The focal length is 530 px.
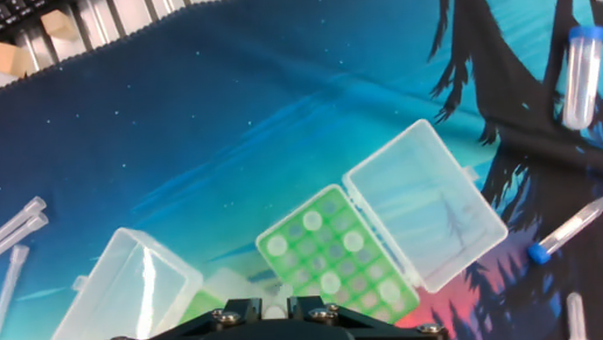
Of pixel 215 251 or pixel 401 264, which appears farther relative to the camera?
pixel 215 251

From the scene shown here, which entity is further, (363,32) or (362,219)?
(363,32)

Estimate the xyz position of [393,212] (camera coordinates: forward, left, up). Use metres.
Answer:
(0.582, -0.101, -0.046)

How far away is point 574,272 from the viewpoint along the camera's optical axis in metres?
0.584

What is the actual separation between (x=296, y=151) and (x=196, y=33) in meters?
0.171

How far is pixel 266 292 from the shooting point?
58.2cm

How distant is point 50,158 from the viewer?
578 millimetres

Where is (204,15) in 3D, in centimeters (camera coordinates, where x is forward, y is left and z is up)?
(57.9, 10.7, 17.0)

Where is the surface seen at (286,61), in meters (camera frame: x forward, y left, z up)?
(0.580, 0.017, 0.120)

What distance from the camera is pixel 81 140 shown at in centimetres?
57.9

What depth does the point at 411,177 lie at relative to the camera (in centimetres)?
58.2

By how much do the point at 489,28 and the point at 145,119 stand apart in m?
0.390

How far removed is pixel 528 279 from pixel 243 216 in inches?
12.52

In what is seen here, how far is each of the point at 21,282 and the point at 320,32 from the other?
1.418ft

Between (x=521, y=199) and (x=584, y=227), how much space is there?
73mm

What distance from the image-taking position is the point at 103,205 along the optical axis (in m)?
0.579

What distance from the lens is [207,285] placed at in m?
0.581

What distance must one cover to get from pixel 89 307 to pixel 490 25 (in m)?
0.519

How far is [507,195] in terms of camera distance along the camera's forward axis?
583 millimetres

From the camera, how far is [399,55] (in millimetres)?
581
